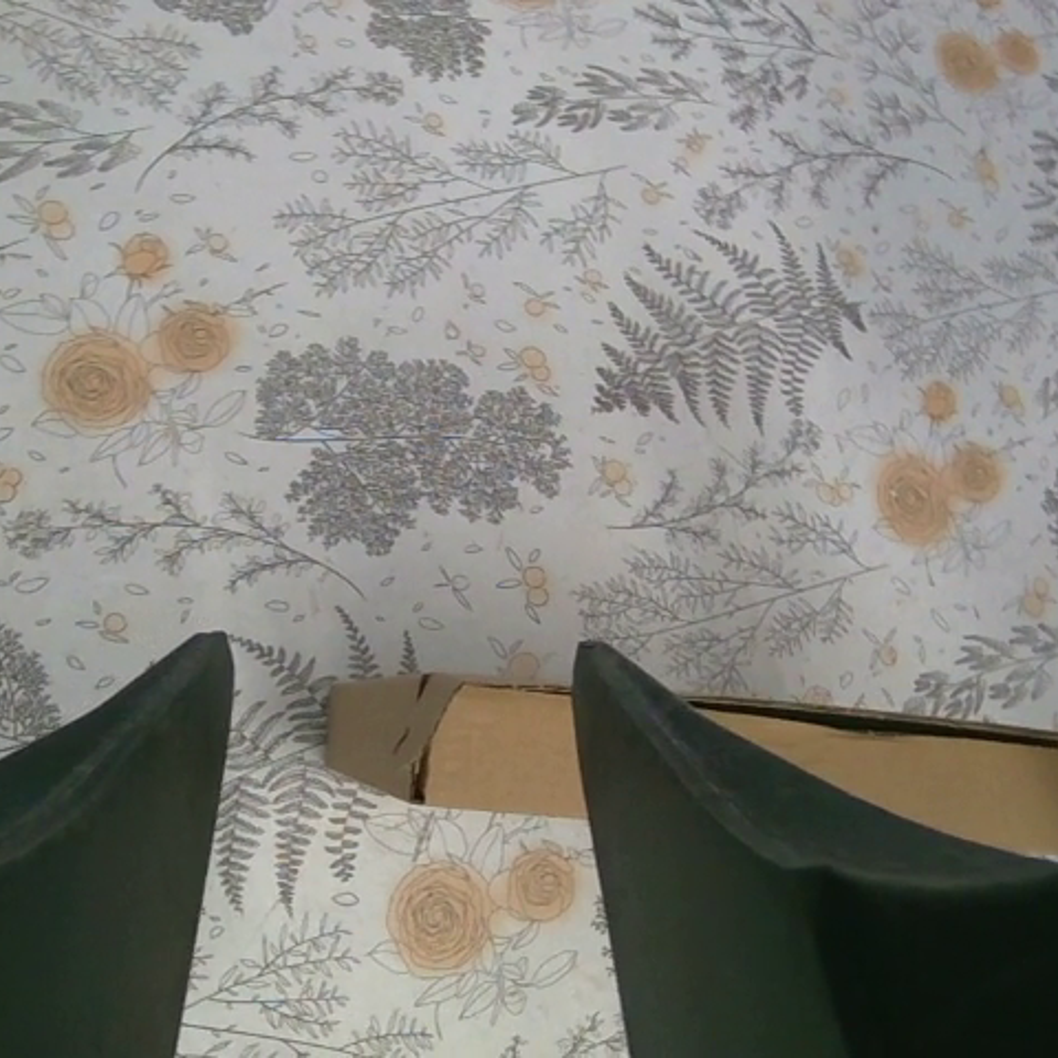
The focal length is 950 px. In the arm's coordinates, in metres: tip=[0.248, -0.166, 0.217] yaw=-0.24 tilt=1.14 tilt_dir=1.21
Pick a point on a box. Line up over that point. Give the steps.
Box: pixel (452, 739)
Spot straight below the gripper: (268, 732)
Gap right in the picture ≈ 0.030 m
Gap up in the picture ≈ -0.008 m
Picture right, in the arm's axes = (cos(yaw), sin(yaw)) = (cos(-0.24), sin(-0.24)) = (0.971, -0.238)
Picture up, in the arm's axes = (-sin(yaw), cos(yaw)) = (0.238, 0.971)
Move = gap right × picture right + gap up × picture up = 0.030 × (0.971, -0.238) + (-0.008) × (0.238, 0.971) = (0.027, -0.015) m
New position = tip + move = (0.248, -0.166) + (0.027, -0.015) = (0.275, -0.181) m
Distance to move = √(0.027² + (-0.015)²) = 0.031 m
Already lined up (within 0.02 m)? 0.031 ≥ 0.02, so no
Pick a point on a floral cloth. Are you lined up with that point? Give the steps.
Floral cloth: pixel (743, 336)
Spot straight below the gripper: (268, 732)
Gap right in the picture ≈ 0.211 m
Gap up in the picture ≈ 0.184 m
Picture right, in the arm's axes = (cos(yaw), sin(yaw)) = (cos(-0.24), sin(-0.24)) = (0.971, -0.238)
Picture up, in the arm's axes = (-sin(yaw), cos(yaw)) = (0.238, 0.971)
Move = gap right × picture right + gap up × picture up = 0.211 × (0.971, -0.238) + 0.184 × (0.238, 0.971) = (0.249, 0.128) m
New position = tip + move = (0.248, -0.166) + (0.249, 0.128) = (0.497, -0.038) m
Distance to move = √(0.249² + 0.128²) = 0.280 m
Lined up (within 0.02 m)? 0.280 ≥ 0.02, so no
